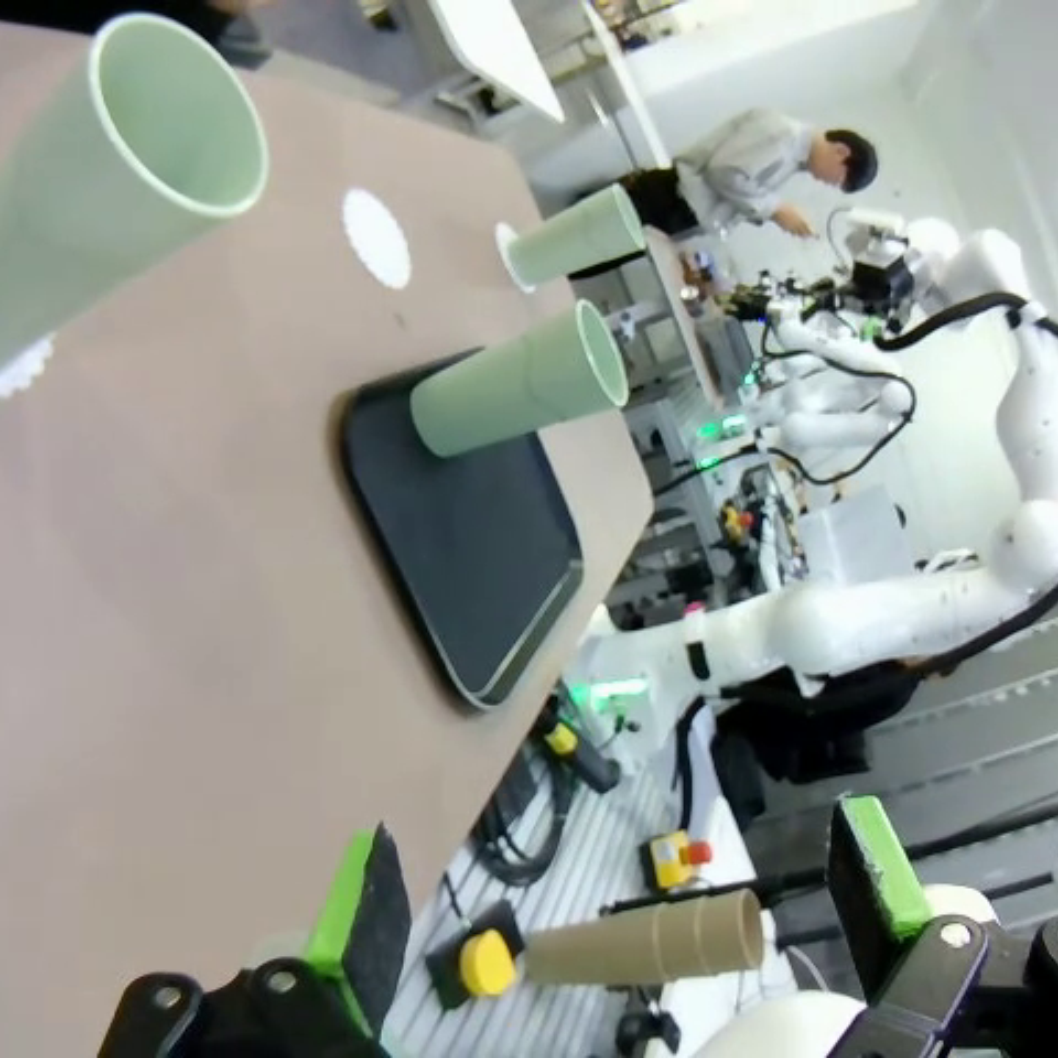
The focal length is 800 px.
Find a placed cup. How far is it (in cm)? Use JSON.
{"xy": [560, 373], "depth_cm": 56.7}
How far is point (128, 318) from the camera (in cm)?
37.7
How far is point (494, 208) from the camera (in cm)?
97.1
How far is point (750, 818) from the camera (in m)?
2.56
